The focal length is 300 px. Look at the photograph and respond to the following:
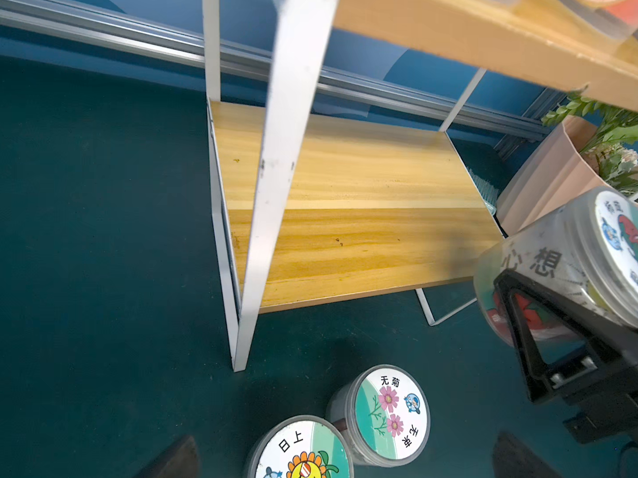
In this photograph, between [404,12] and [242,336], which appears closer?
[404,12]

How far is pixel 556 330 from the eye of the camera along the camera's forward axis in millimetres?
168

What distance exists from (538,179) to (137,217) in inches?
23.80

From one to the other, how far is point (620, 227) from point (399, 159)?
0.661ft

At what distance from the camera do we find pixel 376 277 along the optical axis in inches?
9.32

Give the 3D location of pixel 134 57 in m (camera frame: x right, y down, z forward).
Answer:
(-0.258, -0.239, 0.471)

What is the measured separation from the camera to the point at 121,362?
0.296m

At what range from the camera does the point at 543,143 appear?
0.494 m

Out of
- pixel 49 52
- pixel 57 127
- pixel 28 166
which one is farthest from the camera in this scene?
pixel 49 52

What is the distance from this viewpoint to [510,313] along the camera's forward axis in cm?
18.5

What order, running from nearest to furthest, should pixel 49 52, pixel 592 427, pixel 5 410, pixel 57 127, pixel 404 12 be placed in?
pixel 404 12 → pixel 592 427 → pixel 5 410 → pixel 57 127 → pixel 49 52

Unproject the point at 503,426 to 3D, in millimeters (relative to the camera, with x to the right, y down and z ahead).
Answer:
(249, 237, 359)

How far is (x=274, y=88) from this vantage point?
0.079 metres

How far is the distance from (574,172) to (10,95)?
774 mm

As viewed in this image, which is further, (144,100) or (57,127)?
(144,100)

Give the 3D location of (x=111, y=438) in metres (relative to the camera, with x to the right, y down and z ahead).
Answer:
(-0.180, 0.164, 0.265)

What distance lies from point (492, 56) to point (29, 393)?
1.280ft

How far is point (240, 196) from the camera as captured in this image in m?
0.240

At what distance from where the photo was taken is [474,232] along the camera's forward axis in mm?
301

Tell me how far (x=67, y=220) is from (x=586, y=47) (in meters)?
0.447

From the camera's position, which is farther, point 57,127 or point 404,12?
point 57,127

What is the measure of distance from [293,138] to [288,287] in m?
0.136

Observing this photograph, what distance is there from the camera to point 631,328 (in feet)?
0.483
